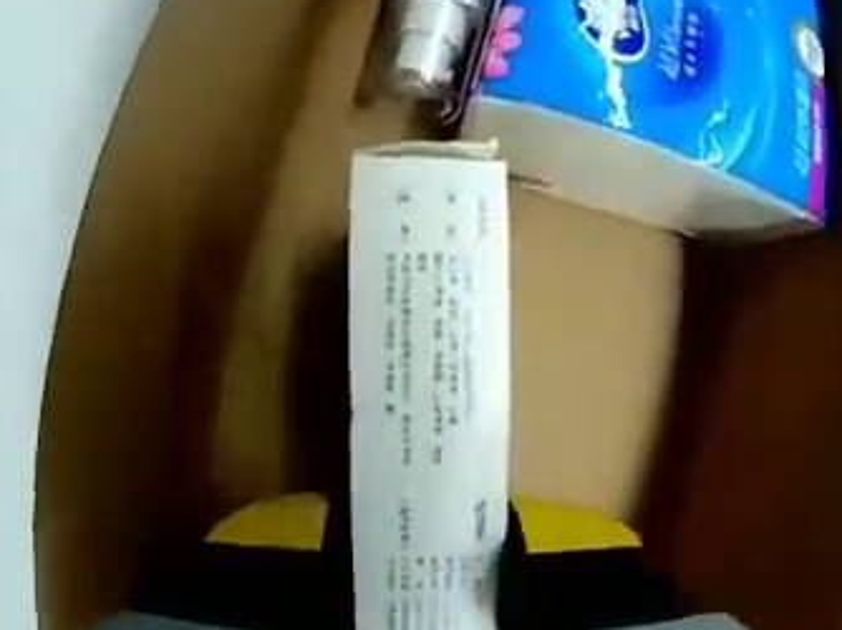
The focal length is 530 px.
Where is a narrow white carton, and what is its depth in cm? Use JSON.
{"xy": [429, 286], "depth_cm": 8.6}
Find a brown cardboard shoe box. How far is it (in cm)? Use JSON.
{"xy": [840, 424], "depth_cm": 8.7}
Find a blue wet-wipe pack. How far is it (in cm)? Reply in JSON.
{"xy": [649, 91], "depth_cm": 10.0}
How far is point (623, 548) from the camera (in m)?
0.08
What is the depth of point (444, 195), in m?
0.09
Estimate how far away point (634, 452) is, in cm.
15.1
